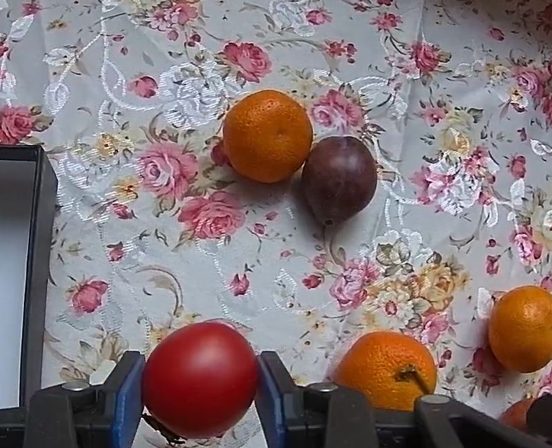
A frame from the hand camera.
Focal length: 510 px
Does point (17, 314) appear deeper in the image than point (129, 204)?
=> no
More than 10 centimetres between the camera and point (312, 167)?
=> yes
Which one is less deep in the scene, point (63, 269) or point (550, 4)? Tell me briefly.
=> Between point (63, 269) and point (550, 4), the one more in the foreground is point (63, 269).
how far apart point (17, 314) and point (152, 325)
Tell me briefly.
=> Between point (17, 314) and point (152, 325), the distance is 5.8 centimetres.
